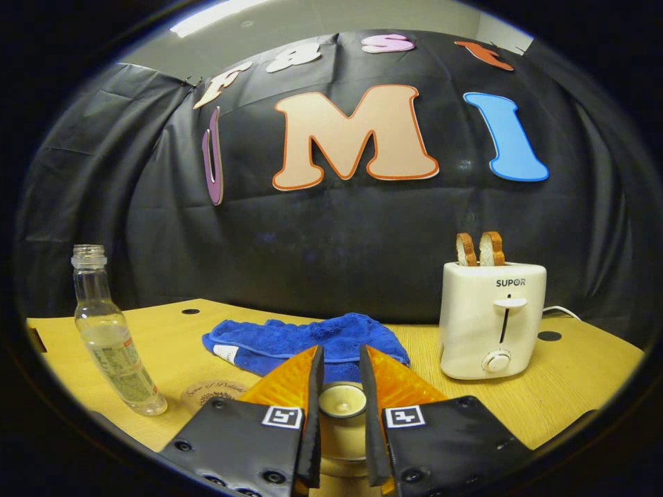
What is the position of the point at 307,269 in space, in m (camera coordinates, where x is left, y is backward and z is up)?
(0.058, -0.526, -0.058)

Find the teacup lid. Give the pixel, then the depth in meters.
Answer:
(342, 400), 0.090 meters

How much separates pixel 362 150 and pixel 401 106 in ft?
0.58

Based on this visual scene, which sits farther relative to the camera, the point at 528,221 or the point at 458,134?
the point at 458,134

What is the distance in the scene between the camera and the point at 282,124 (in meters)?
0.51

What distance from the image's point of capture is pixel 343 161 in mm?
456

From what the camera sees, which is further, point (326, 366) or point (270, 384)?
point (326, 366)

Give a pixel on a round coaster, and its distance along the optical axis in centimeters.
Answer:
(208,391), 18.7 centimeters

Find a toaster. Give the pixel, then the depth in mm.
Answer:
(491,317), 182 mm

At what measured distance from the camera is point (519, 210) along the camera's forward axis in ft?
1.09

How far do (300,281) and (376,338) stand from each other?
11.49 inches

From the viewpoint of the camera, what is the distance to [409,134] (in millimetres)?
407

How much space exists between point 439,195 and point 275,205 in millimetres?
384

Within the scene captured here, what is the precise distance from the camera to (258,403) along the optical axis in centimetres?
6.4

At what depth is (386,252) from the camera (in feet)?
1.49

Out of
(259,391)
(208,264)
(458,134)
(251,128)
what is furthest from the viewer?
(208,264)

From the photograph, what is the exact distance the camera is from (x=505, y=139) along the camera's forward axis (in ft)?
1.06

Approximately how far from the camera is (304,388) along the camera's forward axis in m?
0.08

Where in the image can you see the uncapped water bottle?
(109, 342)

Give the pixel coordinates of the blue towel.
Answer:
(309, 342)

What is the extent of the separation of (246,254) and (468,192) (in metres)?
0.58

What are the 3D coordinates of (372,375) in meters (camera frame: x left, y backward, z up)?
(-0.020, -0.093, -0.073)
